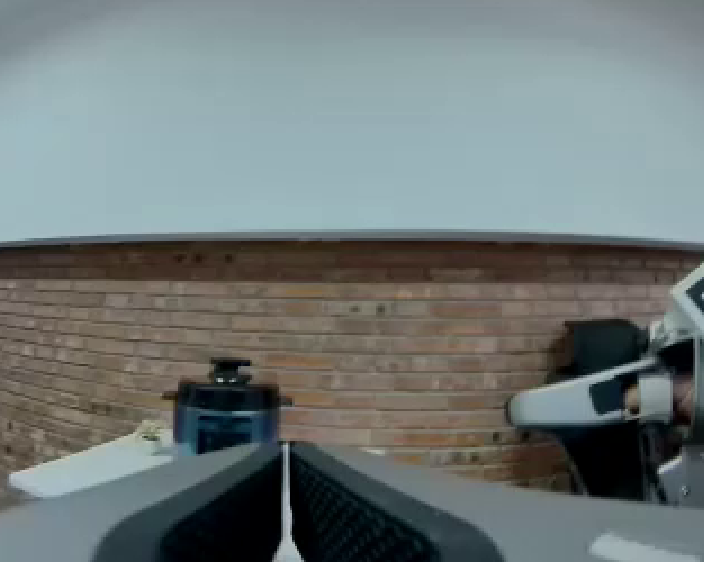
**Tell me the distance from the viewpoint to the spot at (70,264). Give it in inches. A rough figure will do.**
Around 44 inches.

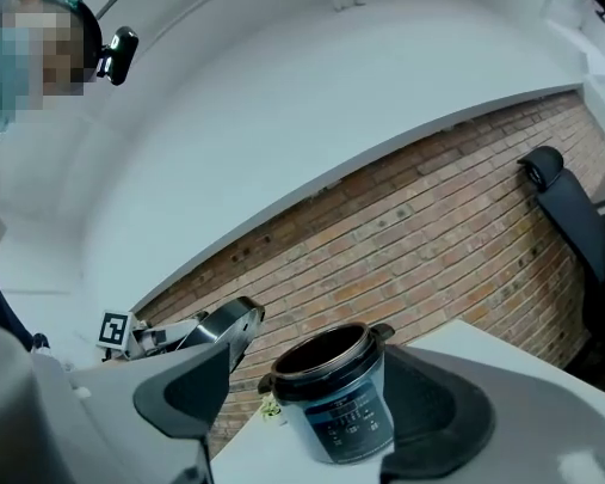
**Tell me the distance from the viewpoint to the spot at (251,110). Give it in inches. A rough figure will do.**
Around 31 inches.

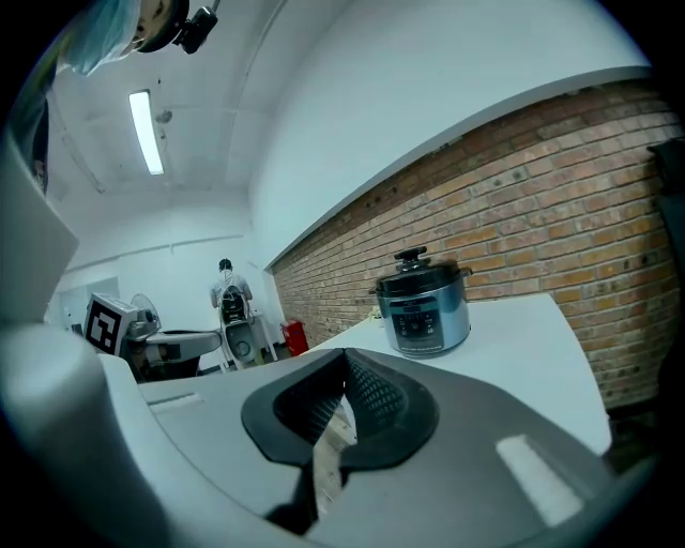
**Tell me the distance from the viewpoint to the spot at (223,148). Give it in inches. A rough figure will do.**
Around 66 inches.

